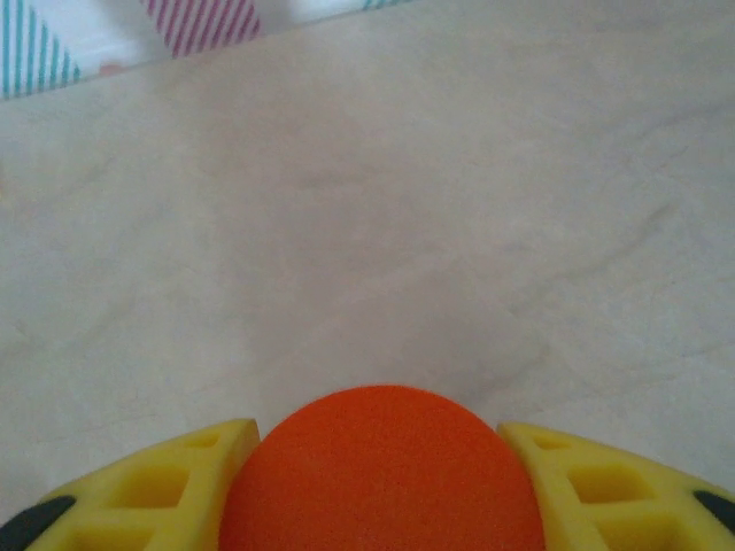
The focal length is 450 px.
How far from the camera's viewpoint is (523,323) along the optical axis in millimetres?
197

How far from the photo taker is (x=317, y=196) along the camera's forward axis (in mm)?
264

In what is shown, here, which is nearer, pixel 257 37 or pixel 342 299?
pixel 342 299

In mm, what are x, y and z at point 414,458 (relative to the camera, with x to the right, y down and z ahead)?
(9, 30, 74)

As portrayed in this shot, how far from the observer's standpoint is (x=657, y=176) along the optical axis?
0.223 metres

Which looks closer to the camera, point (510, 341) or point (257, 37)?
point (510, 341)

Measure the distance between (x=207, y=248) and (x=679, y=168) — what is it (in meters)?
0.253

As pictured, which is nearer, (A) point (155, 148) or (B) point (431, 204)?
(B) point (431, 204)

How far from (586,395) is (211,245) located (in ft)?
0.671

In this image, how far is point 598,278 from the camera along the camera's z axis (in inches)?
7.90

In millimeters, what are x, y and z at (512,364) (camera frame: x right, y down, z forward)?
(63, 36, 188)

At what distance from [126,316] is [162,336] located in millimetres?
30

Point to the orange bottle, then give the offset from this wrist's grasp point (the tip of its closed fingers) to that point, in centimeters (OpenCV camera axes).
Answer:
(385, 471), offset (0.2, -0.4, -2.1)

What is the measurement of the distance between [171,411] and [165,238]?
11.1 centimetres

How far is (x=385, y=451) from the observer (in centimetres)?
7.5

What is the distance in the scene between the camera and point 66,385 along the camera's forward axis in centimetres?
22.9

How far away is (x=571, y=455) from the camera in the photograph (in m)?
0.074

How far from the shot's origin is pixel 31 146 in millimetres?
361
